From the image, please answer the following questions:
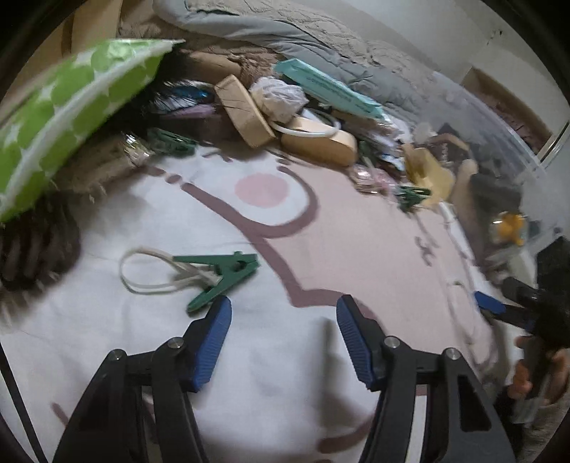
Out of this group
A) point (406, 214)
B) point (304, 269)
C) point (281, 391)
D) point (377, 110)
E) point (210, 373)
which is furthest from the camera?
point (406, 214)

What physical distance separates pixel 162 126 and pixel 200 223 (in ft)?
0.404

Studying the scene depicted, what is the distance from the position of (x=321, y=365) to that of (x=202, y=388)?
0.224ft

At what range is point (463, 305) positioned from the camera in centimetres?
18.4

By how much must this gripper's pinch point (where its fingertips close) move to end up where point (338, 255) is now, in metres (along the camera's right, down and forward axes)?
(0.042, -0.026, 0.034)

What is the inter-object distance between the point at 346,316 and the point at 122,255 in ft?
0.442

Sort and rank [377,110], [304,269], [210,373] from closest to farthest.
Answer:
[210,373] < [304,269] < [377,110]

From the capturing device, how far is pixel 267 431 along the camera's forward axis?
0.274 ft

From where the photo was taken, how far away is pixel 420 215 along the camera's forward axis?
0.249 m

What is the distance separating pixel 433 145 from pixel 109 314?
51.8cm

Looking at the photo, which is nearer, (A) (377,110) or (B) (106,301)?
(B) (106,301)

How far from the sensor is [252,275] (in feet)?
0.442

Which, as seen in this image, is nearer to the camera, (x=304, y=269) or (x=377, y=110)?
(x=304, y=269)

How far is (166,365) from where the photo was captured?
62mm

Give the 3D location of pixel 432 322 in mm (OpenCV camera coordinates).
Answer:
(133, 70, 154)

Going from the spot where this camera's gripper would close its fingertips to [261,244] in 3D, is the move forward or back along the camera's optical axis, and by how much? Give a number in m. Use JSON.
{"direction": "forward", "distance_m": 0.019}

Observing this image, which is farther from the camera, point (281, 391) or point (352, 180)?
point (352, 180)

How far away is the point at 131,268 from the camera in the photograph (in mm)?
109

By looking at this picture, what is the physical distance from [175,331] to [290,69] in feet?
0.890

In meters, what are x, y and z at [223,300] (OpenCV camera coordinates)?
(-0.031, 0.029, 0.108)

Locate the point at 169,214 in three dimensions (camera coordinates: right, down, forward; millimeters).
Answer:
(-80, -21, 139)

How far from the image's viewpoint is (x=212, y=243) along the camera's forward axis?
138mm

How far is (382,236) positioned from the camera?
195 millimetres

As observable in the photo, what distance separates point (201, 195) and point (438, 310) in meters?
0.234

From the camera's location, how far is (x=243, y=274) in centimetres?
12.6

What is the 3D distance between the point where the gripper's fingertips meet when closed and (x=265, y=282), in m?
0.016

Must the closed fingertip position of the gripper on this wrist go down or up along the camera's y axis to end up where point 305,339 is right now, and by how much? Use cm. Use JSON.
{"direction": "down", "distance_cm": 2.2}
